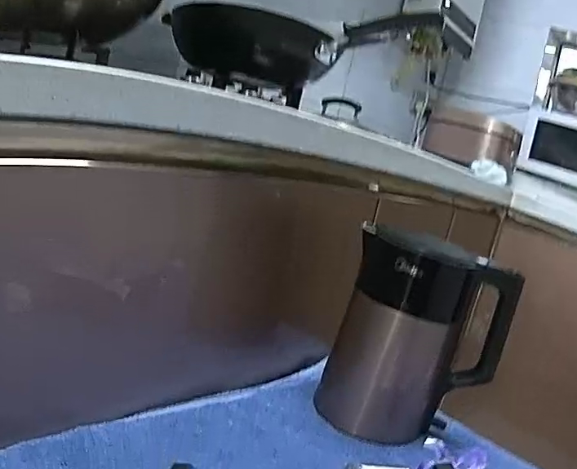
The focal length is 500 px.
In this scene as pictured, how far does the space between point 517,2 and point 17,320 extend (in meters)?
1.95

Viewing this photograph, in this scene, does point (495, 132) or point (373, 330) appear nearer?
point (373, 330)

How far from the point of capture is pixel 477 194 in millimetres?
1001

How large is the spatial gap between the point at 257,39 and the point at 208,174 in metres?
0.38

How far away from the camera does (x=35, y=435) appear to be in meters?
0.41

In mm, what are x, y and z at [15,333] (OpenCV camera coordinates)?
(-234, 73, 377)

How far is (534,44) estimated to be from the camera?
5.311ft

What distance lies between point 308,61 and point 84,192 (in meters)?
0.53

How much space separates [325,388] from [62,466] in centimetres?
32.8

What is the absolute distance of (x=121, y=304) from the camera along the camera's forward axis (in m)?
0.46

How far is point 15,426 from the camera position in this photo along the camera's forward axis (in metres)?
0.39

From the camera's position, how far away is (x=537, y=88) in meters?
1.62

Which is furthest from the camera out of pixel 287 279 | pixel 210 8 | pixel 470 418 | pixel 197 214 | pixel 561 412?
pixel 470 418

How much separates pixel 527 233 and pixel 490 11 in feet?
3.53

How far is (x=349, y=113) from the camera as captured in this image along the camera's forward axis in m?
1.20

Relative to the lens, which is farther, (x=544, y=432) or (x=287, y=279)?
(x=544, y=432)

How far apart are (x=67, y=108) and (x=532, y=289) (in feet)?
3.62

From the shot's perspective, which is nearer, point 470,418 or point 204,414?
point 204,414

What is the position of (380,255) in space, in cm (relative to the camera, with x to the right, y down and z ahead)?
(10.1, 2.2, 54.8)

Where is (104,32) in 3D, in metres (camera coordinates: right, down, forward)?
(-0.243, -0.281, 0.602)

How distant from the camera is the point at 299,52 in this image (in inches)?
31.29

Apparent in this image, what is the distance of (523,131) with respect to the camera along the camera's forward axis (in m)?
1.64

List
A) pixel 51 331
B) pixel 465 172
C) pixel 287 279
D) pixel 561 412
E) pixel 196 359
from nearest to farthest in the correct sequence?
pixel 51 331 → pixel 196 359 → pixel 287 279 → pixel 465 172 → pixel 561 412
